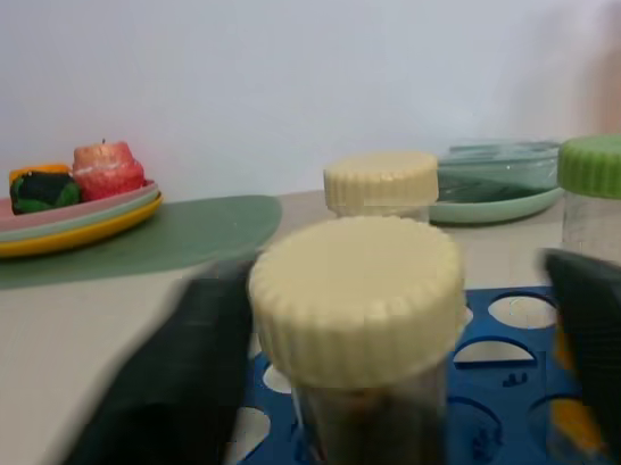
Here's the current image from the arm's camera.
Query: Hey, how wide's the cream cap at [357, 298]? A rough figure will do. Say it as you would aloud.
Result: three centimetres
